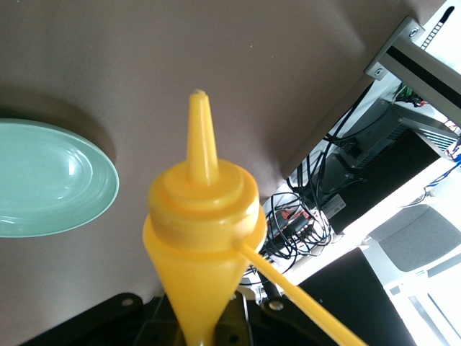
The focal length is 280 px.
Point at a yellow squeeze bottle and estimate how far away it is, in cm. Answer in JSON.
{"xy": [205, 227], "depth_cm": 8.5}
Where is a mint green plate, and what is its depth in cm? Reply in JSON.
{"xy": [60, 182], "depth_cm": 35.5}
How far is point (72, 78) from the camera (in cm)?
27.0
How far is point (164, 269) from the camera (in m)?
0.090
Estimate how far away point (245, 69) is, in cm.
33.4
